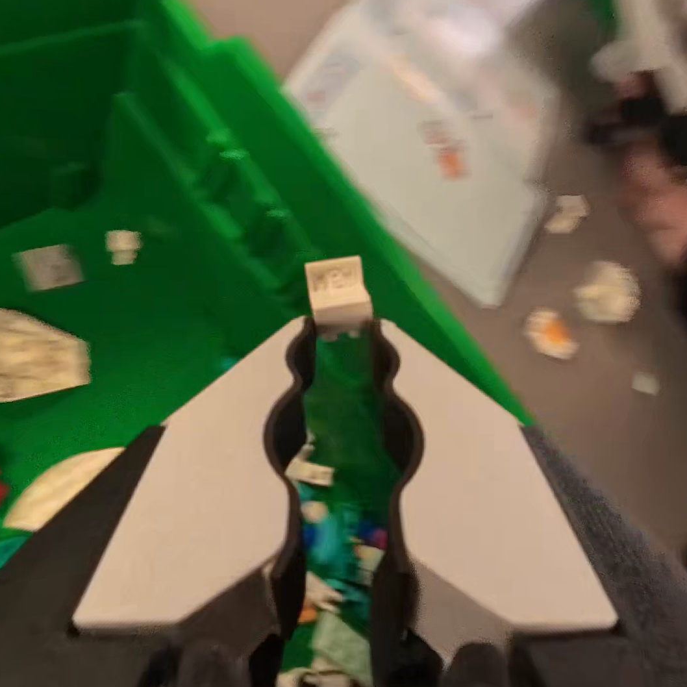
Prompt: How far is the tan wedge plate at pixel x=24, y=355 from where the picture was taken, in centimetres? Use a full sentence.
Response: The tan wedge plate at pixel x=24, y=355 lies at roughly 18.4 centimetres from the camera.

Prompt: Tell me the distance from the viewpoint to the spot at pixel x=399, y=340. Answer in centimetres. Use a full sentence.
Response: The spot at pixel x=399, y=340 appears at a camera distance of 12.2 centimetres.

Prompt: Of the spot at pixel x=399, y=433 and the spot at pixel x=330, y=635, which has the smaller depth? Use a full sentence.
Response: Of the two, the spot at pixel x=399, y=433 and the spot at pixel x=330, y=635, the one nearest the camera is the spot at pixel x=399, y=433.

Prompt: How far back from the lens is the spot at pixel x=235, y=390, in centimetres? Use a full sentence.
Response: The spot at pixel x=235, y=390 lies at roughly 10.4 centimetres from the camera.

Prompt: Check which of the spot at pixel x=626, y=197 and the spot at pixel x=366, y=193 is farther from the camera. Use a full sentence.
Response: Between the spot at pixel x=626, y=197 and the spot at pixel x=366, y=193, the greater distance from the camera belongs to the spot at pixel x=626, y=197.

